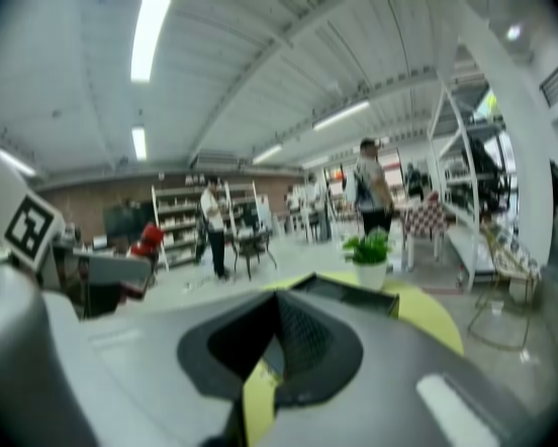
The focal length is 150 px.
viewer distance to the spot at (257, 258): 299 cm
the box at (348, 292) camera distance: 32 cm
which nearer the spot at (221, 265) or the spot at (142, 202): the spot at (221, 265)
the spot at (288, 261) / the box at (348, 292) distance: 240 cm
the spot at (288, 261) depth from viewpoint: 267 cm
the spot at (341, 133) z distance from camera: 358 cm
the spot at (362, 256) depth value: 40 cm
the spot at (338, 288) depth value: 35 cm
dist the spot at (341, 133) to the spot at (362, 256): 430 cm
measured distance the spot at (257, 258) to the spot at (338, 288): 275 cm
